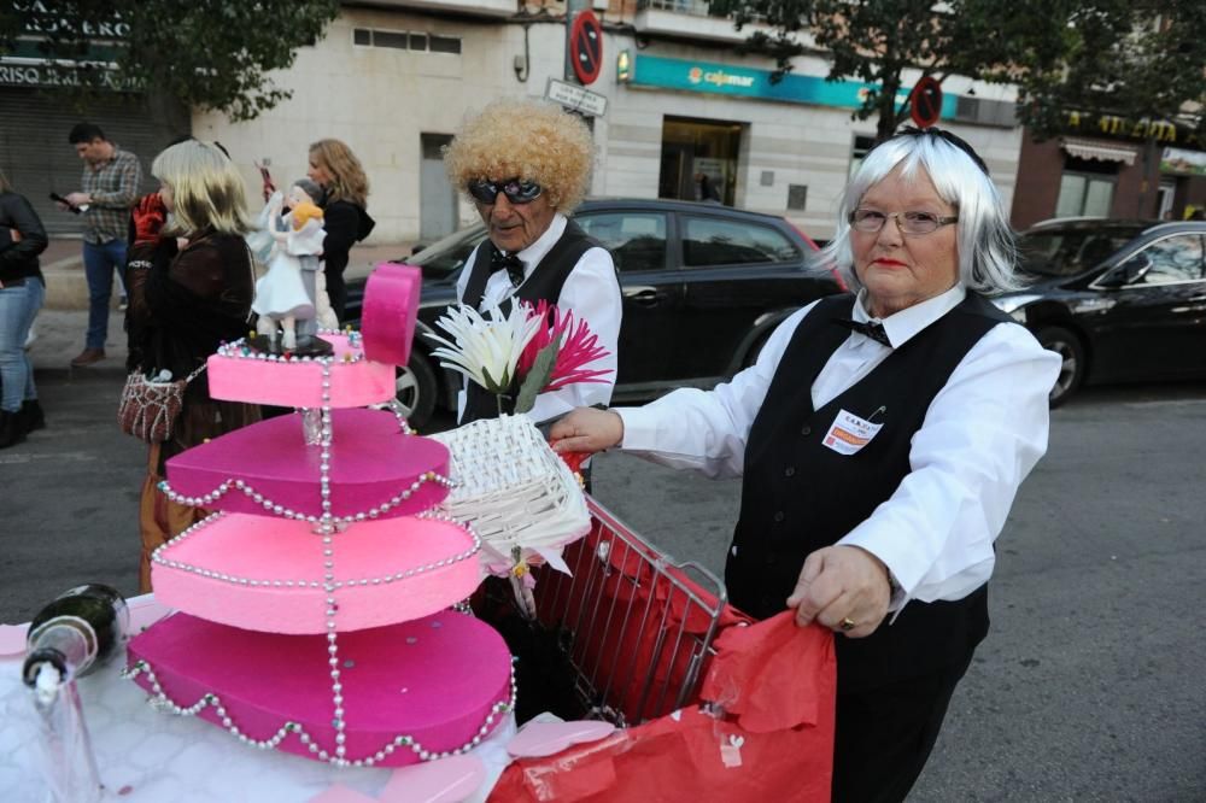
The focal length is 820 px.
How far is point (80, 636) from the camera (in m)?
1.182
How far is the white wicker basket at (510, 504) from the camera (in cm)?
137.1
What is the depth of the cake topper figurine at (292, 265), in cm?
119.2
